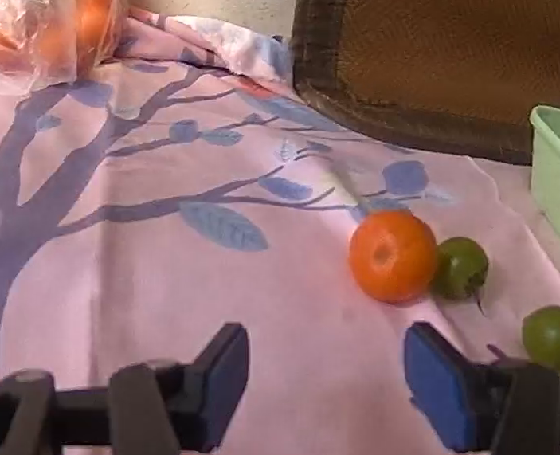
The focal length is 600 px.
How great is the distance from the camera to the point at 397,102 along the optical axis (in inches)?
17.02

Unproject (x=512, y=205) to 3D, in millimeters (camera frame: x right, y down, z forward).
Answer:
(147, -13, 356)

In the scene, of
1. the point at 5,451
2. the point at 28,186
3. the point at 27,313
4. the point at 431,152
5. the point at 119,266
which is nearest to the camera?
the point at 5,451

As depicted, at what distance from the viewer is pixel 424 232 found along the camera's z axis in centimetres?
24.4

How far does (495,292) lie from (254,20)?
0.913ft

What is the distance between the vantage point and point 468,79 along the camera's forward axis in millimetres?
460

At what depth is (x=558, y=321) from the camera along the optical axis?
0.763 feet

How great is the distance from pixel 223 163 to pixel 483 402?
0.229 m

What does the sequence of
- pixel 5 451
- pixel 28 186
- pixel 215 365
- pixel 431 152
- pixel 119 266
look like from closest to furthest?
pixel 5 451 → pixel 215 365 → pixel 119 266 → pixel 28 186 → pixel 431 152

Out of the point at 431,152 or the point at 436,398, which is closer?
the point at 436,398

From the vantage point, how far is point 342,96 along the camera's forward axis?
41.2cm

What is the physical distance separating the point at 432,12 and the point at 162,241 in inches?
11.72

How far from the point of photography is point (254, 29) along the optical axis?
440mm

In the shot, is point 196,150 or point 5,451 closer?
point 5,451

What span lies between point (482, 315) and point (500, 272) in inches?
1.51

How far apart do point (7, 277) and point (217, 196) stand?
0.112 m

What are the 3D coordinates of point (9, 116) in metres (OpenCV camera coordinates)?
(-0.146, -0.057, 0.290)

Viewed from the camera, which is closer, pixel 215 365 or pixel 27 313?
pixel 215 365

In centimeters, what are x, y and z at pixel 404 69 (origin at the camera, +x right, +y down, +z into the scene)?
(9.7, -12.4, 45.0)

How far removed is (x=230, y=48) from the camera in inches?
15.97

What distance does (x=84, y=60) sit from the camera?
343 mm

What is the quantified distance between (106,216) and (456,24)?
0.321 meters

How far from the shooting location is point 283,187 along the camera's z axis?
0.304 meters
